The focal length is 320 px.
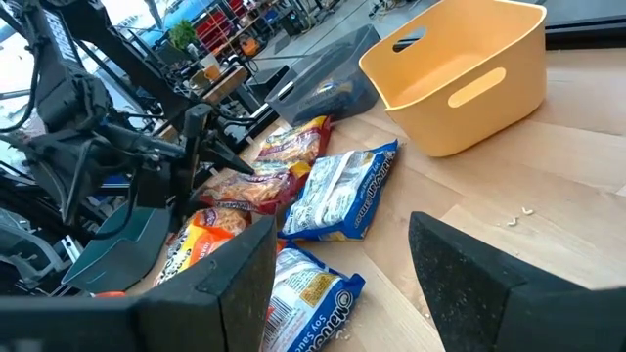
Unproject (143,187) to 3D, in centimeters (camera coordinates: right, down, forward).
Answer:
(-19.9, 1.4, 37.2)

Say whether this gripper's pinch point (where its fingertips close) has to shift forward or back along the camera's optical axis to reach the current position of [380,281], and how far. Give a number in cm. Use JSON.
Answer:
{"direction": "forward", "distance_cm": 13.9}

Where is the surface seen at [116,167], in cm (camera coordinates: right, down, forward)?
(-22.8, -0.9, 36.8)

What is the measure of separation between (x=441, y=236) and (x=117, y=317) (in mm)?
74

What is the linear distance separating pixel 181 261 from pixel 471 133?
0.306 metres

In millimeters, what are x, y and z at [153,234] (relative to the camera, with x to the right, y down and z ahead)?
(-295, 109, 584)

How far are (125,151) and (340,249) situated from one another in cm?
28.8

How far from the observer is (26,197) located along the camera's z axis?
69.0cm

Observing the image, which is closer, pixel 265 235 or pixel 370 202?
pixel 265 235

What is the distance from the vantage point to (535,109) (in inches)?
10.99

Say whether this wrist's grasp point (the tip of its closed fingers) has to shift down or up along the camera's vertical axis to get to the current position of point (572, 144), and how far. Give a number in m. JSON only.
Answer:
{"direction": "up", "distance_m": 0.042}

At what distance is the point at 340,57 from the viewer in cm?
62.2

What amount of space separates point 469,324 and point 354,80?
0.433 metres

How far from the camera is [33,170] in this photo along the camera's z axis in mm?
342

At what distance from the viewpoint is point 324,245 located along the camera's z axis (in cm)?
31.6

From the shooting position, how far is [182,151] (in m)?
0.413

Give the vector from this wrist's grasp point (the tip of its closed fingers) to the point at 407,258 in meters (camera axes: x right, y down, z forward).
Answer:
(0.064, 0.047, 0.139)

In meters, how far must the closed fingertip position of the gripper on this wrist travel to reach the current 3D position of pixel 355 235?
0.187

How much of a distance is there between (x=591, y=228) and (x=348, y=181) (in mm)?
184

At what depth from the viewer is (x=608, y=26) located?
0.923ft

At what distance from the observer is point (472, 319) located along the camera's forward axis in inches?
2.77

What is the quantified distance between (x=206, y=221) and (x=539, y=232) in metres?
0.320

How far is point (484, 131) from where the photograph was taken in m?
0.280

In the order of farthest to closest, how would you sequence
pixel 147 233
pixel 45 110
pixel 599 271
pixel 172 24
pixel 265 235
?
pixel 172 24 → pixel 147 233 → pixel 45 110 → pixel 599 271 → pixel 265 235

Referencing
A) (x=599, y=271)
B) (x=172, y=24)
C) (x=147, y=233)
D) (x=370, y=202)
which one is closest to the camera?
(x=599, y=271)

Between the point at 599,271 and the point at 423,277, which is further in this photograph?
the point at 599,271
